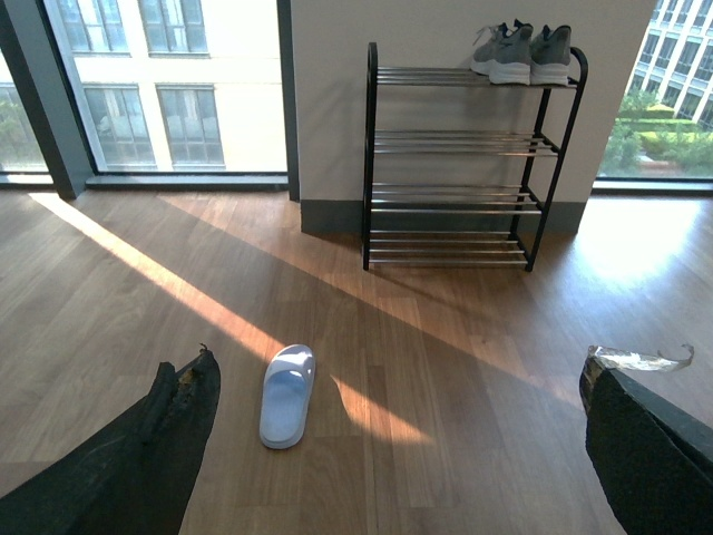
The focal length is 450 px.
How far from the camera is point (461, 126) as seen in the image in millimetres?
1207

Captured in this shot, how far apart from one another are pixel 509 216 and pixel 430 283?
15.88 inches

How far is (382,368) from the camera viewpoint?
0.887 metres

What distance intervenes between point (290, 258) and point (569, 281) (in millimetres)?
747

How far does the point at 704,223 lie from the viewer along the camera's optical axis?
1447 millimetres

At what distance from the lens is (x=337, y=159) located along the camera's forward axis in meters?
1.233

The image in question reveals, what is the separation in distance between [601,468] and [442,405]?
2.480 ft

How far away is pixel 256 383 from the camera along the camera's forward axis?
2.788 ft

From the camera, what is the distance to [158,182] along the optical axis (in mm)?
1628

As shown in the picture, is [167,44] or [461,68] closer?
[461,68]

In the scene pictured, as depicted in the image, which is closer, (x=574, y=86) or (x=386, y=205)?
(x=574, y=86)

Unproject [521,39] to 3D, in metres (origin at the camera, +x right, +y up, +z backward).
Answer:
(0.356, 0.503, -0.947)

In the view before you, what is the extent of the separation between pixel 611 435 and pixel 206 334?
961 mm

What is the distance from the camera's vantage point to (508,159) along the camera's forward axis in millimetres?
1278

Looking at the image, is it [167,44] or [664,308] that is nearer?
[664,308]

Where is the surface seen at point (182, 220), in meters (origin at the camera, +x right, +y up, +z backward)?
(-0.559, 0.172, -1.424)

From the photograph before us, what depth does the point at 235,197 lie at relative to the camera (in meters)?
1.579
